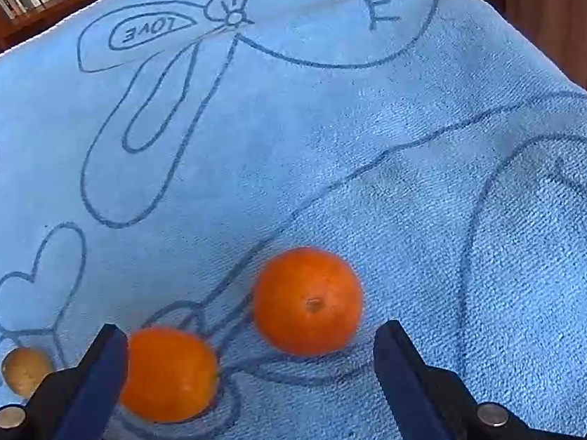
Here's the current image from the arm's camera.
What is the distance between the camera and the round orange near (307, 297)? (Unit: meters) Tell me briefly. 0.139 metres, roughly.
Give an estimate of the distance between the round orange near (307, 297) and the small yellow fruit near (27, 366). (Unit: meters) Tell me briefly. ~0.135 metres
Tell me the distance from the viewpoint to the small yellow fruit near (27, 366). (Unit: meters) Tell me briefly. It's about 0.174 metres away.
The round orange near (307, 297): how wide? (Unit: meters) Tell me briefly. Around 0.038 metres across.
